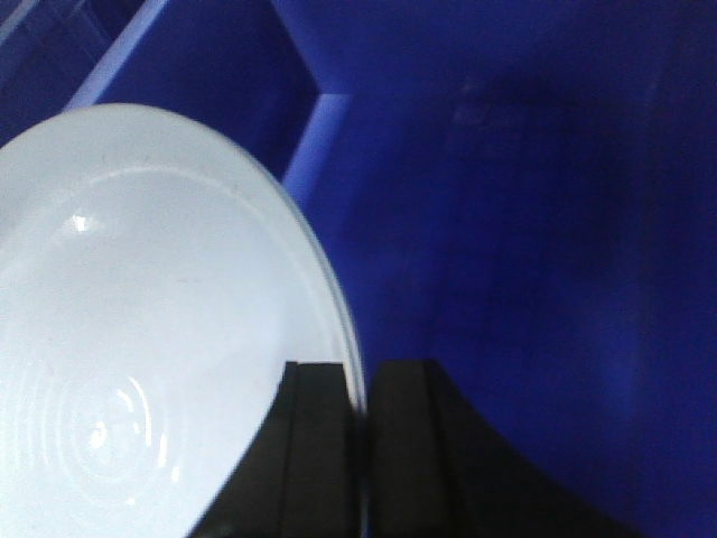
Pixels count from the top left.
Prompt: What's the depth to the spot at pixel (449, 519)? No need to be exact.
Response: About 7 cm

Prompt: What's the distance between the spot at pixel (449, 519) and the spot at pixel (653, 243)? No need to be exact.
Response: About 35 cm

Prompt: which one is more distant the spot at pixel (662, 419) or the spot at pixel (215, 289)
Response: The spot at pixel (662, 419)

